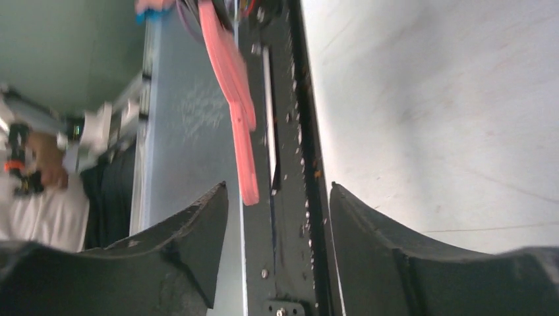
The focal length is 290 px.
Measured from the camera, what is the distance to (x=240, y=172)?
0.600 feet

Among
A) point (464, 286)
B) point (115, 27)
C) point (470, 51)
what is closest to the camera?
point (464, 286)

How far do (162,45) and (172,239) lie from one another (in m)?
0.84

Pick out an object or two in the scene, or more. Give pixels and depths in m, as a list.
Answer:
- brush (231, 72): 0.199 m
- black rail (290, 165): 0.378 m

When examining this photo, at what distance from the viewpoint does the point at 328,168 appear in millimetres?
339

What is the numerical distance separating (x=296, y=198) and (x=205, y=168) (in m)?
0.22

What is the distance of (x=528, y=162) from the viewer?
0.698ft

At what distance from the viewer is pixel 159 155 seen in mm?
672

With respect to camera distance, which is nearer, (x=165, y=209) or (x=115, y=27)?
(x=165, y=209)

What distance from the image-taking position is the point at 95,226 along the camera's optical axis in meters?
0.95

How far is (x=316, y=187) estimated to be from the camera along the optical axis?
34.9 centimetres

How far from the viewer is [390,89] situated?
300mm

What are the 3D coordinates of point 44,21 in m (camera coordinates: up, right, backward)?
(0.579, -1.005, -1.191)

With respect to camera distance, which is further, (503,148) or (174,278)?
(503,148)

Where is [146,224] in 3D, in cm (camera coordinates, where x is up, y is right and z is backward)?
(-15.5, -31.6, -65.7)

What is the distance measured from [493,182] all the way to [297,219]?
20.6 cm

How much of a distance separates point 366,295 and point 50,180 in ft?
3.59

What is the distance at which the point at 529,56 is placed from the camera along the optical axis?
22.3 cm
